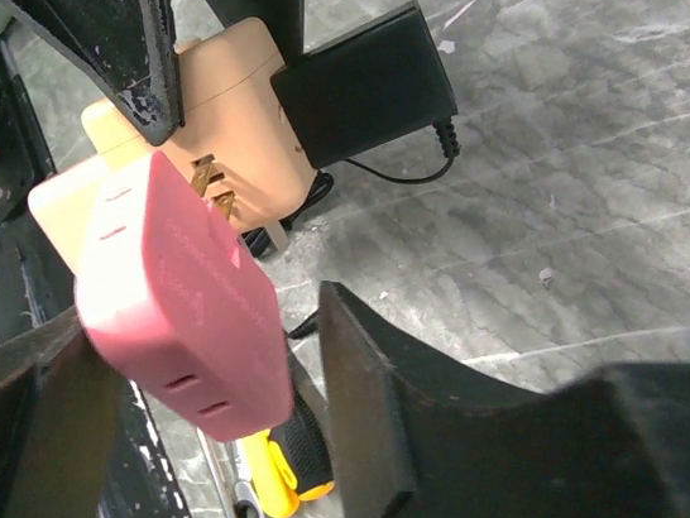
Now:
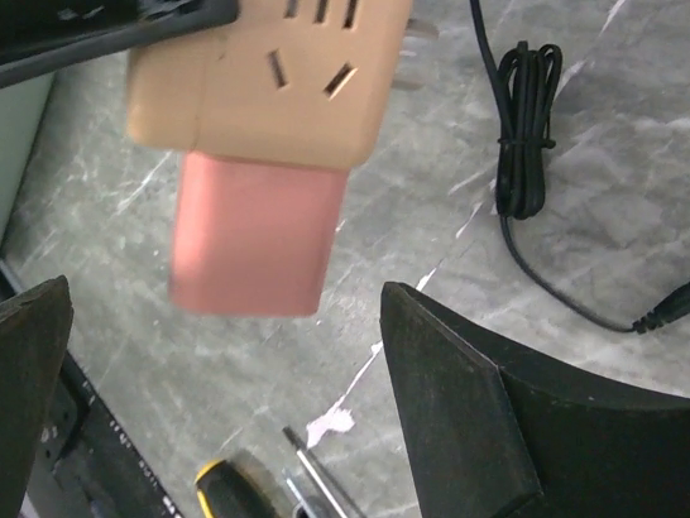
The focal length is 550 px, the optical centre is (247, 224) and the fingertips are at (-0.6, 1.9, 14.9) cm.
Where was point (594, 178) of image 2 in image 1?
[529, 30]
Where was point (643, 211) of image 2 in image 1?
[557, 62]
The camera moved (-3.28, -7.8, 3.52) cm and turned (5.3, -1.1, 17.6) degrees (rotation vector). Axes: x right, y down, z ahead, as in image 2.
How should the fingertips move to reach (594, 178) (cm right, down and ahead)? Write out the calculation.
Same point in image 1: (529, 30)
Lens distortion: small
Corrected for the turn = (529, 30) rotated by (-5.3, 1.1, -17.6) degrees = (470, 9)
Shift in y = 9 - 178 = -169 px
Pixels from centre = 9 - 224 = -215 px
Depth = (focal length * move down - pixels from centre * move ahead) / shift = (550 * (-7.8) - (-215) * 3.52) / (-169) = (-4290 - (-756.8)) / (-169) = -3533.2 / (-169) = 20.9 cm
Right of the camera = (x - centre x) * depth / focal length = (594 - 247) * 20.9 / 550 = 13.2 cm
Down from the camera = (y - centre y) * depth / focal length = (178 - 224) * 20.9 / 550 = -1.7 cm
Offset = (right, down, depth) - fingertips = (13.2, -1.7, 20.9) - (-0.6, 1.9, 14.9) = (13.8, -3.6, 6.0) cm
Between the fingers? no
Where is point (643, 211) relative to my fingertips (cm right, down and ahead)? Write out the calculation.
Same point in image 1: (557, 62)
Lens distortion: small
Corrected for the turn = (557, 62) rotated by (-5.3, 1.1, -17.6) degrees = (506, 29)
Shift in y = 29 - 211 = -182 px
Pixels from centre = 29 - 224 = -195 px
Depth = (focal length * move down - pixels from centre * move ahead) / shift = (550 * (-7.8) - (-195) * 3.52) / (-182) = (-4290 - (-686.4)) / (-182) = -3603.6 / (-182) = 19.8 cm
Right of the camera ≈ 14.5 cm
Down from the camera ≈ -0.5 cm
Offset = (right, down, depth) - fingertips = (14.5, -0.5, 19.8) - (-0.6, 1.9, 14.9) = (15.1, -2.4, 4.9) cm
Between the fingers? no
